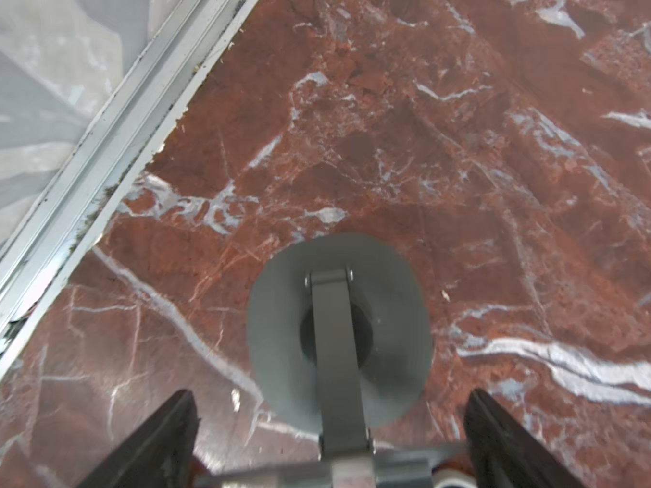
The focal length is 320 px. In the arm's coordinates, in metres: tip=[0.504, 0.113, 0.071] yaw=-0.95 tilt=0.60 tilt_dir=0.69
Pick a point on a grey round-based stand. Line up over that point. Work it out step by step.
Grey round-based stand: at (338, 333)
Spot straight below the gripper: (331, 382)
Offset right in the image ≈ 0.002 m
Offset up in the image ≈ 0.015 m
Image right, in the arm's axes = (cos(yaw), sin(yaw)) = (cos(-0.95), sin(-0.95)) = (0.582, -0.813)
Image up, in the arm's axes = (-sin(yaw), cos(yaw)) = (0.813, 0.582)
Move = offset right × image right + offset up × image up = 0.002 × (0.582, -0.813) + 0.015 × (0.813, 0.582) = (0.013, 0.007) m
Goal = tip + move = (0.504, 0.113) + (0.013, 0.007) = (0.517, 0.120) m
Distance to move = √(0.013² + 0.007²) = 0.015 m
Lined up before moving (within 0.02 m)? 0.015 < 0.02, so yes
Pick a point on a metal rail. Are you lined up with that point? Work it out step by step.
Metal rail: at (36, 217)
Spot straight below the gripper: (331, 382)
Offset right in the image ≈ -0.194 m
Offset up in the image ≈ 0.070 m
Image right, in the arm's axes = (cos(yaw), sin(yaw)) = (cos(-0.95), sin(-0.95)) = (0.582, -0.813)
Image up, in the arm's axes = (-sin(yaw), cos(yaw)) = (0.813, 0.582)
Move = offset right × image right + offset up × image up = -0.194 × (0.582, -0.813) + 0.070 × (0.813, 0.582) = (-0.056, 0.198) m
Goal = tip + move = (0.504, 0.113) + (-0.056, 0.198) = (0.448, 0.311) m
Distance to move = √((-0.056)² + 0.198²) = 0.206 m
Lined up (within 0.02 m)? 0.206 ≥ 0.02, so no
